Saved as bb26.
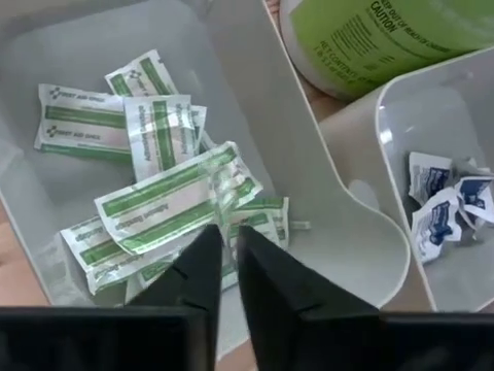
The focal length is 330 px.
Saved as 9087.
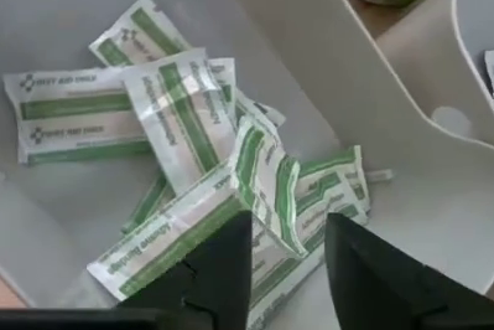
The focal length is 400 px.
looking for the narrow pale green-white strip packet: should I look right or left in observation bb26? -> left
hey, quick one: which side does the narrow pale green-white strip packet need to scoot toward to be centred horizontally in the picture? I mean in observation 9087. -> right
